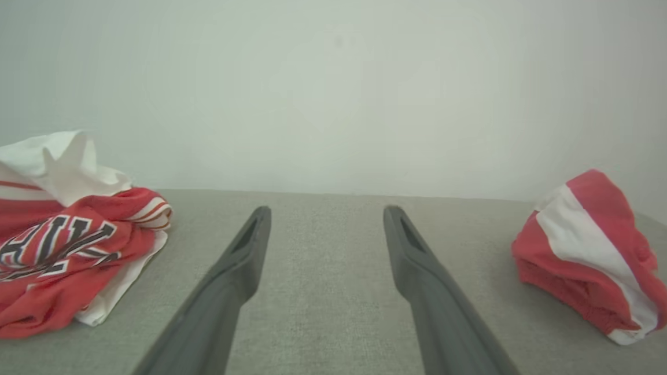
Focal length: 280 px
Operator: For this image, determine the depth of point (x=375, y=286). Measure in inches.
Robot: 10.7 in
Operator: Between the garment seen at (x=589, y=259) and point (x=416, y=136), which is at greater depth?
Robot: point (x=416, y=136)
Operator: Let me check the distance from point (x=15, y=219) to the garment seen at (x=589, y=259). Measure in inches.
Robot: 18.0 in
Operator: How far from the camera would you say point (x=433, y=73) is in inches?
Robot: 23.4 in
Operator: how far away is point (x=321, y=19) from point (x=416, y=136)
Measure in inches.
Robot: 11.9 in
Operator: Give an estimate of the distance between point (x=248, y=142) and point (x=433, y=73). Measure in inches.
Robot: 16.0 in
